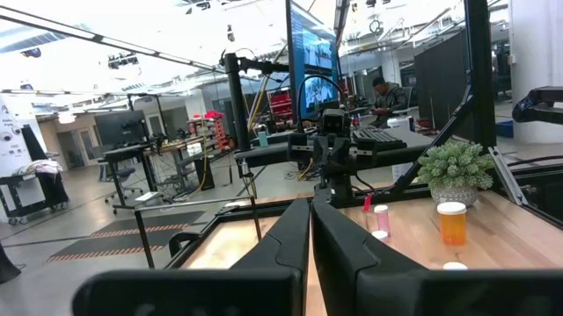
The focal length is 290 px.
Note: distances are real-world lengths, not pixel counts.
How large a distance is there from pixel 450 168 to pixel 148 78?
486.8cm

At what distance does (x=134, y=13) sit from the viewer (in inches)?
148.85

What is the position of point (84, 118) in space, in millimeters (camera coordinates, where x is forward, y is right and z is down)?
(4547, -3210, -690)

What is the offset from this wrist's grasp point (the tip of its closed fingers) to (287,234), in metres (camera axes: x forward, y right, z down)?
(-0.036, -0.009, 0.000)

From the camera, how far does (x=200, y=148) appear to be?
142.70 inches

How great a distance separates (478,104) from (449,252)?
1.305 ft

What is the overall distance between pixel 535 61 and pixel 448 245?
13.077ft

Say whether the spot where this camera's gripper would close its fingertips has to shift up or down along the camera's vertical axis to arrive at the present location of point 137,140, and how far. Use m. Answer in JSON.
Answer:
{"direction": "up", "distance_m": 0.295}

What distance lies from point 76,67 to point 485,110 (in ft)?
17.649

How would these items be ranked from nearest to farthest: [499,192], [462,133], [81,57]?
[499,192], [462,133], [81,57]

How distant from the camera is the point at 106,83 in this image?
448.2cm

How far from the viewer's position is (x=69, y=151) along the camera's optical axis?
452.0cm

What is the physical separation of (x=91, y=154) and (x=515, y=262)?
5.491m

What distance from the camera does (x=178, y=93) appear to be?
174.82 inches

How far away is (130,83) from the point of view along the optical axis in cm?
451.9

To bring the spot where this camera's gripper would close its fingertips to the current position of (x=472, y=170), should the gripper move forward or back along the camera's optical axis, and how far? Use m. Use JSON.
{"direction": "forward", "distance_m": 0.374}

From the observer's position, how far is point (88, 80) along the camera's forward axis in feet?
14.546

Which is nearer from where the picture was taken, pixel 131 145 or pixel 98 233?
pixel 98 233

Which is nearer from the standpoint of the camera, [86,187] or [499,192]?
[499,192]

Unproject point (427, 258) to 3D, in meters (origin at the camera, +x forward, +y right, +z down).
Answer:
(0.407, 0.207, 0.141)

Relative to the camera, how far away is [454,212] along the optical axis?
1.381 ft

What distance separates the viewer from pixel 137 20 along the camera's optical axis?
388.8cm

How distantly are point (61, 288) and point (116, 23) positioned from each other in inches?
130.14

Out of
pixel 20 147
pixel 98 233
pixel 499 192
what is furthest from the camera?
pixel 20 147

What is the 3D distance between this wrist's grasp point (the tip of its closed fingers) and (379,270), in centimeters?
5.4

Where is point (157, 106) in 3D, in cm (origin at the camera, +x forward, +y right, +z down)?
(442.9, -198.3, -84.6)
